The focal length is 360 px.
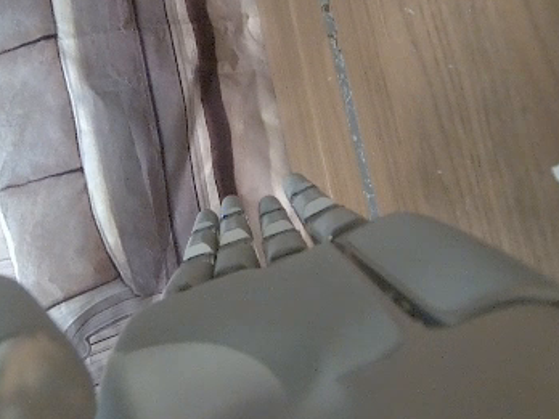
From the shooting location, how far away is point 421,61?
0.210 meters

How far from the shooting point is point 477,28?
170 millimetres

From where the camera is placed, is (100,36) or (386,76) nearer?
(386,76)

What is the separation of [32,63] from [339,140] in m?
0.448

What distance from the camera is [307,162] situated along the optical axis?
0.471 meters

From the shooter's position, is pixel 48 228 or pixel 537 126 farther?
pixel 48 228

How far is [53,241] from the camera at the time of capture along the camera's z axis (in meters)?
0.466

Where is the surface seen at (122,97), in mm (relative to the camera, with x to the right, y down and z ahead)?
(-231, -153, 487)

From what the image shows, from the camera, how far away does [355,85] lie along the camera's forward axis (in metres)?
0.291

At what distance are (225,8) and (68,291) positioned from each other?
0.468m

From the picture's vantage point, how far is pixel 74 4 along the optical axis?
461 mm

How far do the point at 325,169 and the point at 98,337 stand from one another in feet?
1.266

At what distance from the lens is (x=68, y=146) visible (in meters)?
0.468

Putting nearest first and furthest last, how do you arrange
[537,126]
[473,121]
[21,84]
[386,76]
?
1. [537,126]
2. [473,121]
3. [386,76]
4. [21,84]

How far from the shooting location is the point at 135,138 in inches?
19.56

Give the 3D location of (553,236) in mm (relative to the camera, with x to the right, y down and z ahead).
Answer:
(98, 8, 163)

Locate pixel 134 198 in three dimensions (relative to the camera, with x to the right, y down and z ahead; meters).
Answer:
(-0.217, -0.015, 0.502)

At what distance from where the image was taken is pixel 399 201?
0.270m

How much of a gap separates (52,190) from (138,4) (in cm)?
28.8

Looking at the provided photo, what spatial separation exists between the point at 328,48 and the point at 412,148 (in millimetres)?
134

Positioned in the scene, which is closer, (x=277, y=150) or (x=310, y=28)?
(x=310, y=28)

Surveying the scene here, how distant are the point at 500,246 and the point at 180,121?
17.38 inches

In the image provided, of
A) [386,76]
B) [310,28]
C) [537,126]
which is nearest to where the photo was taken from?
[537,126]
